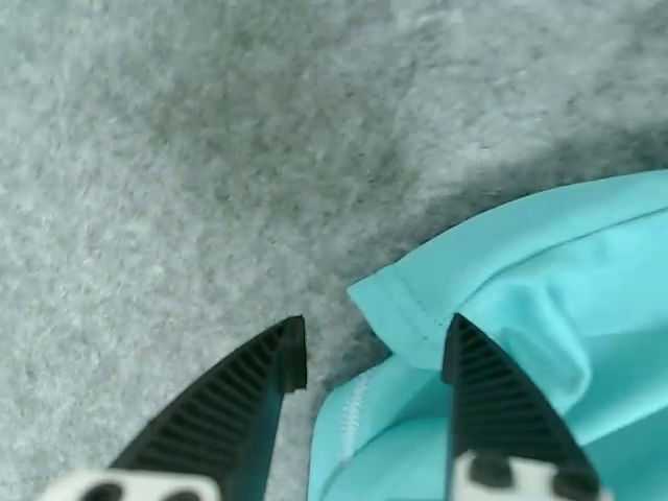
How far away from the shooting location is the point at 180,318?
0.176 metres

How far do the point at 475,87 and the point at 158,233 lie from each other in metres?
0.119

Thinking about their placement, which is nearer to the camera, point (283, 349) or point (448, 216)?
point (283, 349)

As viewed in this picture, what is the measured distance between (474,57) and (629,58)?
0.046 meters

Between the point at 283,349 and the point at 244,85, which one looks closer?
the point at 283,349

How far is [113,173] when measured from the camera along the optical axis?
0.168 m

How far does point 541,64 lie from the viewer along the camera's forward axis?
5.79 inches

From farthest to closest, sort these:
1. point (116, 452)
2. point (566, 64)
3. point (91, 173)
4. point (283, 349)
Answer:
point (116, 452), point (91, 173), point (566, 64), point (283, 349)

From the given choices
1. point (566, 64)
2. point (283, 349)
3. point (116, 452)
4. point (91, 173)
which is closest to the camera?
point (283, 349)

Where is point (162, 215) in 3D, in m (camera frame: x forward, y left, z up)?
(0.169, 0.061, 0.013)

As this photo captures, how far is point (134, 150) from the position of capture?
0.166m

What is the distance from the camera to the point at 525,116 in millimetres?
150

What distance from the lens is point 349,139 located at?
158 mm

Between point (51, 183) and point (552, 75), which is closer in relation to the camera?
point (552, 75)

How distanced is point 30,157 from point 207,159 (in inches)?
2.59

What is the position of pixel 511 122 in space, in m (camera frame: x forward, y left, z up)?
(0.151, -0.057, 0.041)

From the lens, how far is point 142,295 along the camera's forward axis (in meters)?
0.176

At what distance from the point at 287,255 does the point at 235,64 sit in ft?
0.218

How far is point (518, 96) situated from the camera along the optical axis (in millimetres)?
149

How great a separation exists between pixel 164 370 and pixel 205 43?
0.119 metres

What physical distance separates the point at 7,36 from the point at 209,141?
81 millimetres

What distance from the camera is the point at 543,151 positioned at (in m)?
0.151

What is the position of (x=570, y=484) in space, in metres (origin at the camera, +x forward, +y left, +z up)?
(0.072, -0.036, -0.036)
